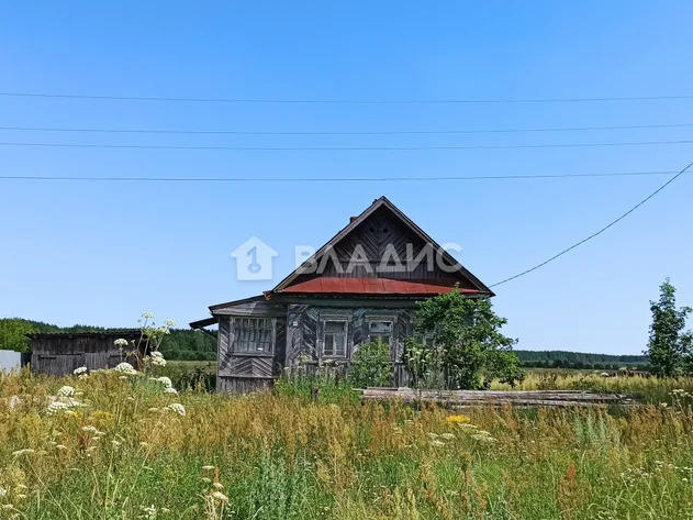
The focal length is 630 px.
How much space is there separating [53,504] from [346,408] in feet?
16.8

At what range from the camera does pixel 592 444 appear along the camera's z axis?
5.84 meters

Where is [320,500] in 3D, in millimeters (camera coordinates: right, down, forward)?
(-188, 1729, 4532)

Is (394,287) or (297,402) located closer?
(297,402)

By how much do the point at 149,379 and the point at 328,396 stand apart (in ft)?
18.5

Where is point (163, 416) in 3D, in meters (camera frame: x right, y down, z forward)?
(-1.70, 1.45, 5.86)

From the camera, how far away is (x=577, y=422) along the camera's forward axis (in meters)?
6.44

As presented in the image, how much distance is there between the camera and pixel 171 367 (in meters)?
23.6

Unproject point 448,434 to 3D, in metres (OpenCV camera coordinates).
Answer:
(0.90, 1.55, 5.58)

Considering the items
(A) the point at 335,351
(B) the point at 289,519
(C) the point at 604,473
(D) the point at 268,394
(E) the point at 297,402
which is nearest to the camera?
(B) the point at 289,519

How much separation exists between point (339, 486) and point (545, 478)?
186cm

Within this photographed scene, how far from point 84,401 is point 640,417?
6.11 metres

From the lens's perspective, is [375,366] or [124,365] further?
[375,366]

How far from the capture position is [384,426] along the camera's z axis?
5.58 metres

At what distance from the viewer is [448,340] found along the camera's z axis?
51.6ft

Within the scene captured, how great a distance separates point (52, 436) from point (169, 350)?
1436 inches

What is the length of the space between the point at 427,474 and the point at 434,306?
45.1 ft

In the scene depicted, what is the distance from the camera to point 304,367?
17.1m

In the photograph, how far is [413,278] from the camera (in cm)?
2114

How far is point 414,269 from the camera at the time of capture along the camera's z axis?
21.3 m

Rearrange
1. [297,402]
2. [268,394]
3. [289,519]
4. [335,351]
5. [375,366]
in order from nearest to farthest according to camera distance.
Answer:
1. [289,519]
2. [297,402]
3. [268,394]
4. [375,366]
5. [335,351]

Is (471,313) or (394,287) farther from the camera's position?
(394,287)

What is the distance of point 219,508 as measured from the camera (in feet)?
13.5
